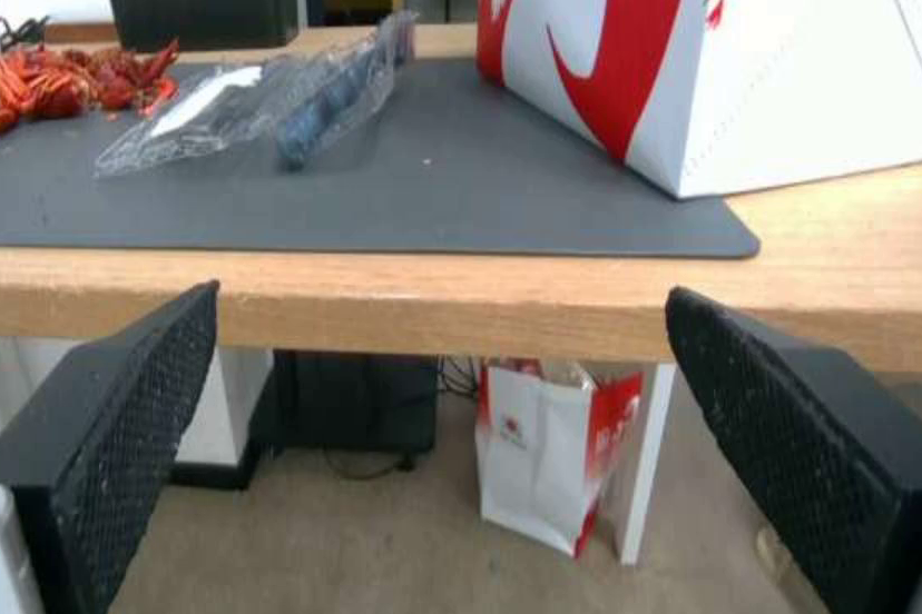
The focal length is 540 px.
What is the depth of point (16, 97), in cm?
45.1
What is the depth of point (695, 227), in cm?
26.7
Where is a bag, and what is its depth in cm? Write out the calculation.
Location: (550, 431)
Edge pixels: (477, 445), (612, 466)
Apparent size = sqrt((612 - 477)^2 + (466 - 445)^2) = 137 px
True size: about 26.1 cm
Depth = focal length * true size / apparent size = 540 * 26.1 / 137 = 102.9 cm
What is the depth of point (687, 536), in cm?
112.2
